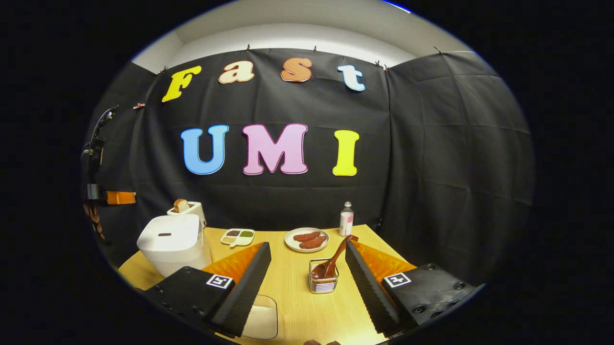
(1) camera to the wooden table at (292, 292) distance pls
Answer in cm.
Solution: roughly 32.9 cm
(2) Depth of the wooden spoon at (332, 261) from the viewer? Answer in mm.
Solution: roughly 360 mm
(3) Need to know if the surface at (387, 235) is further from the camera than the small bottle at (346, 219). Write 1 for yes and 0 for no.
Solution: 1
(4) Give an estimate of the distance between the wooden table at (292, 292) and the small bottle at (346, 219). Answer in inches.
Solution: roughly 17.6 in
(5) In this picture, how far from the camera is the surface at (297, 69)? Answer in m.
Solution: roughly 0.759 m
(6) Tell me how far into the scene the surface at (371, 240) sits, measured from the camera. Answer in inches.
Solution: roughly 24.4 in
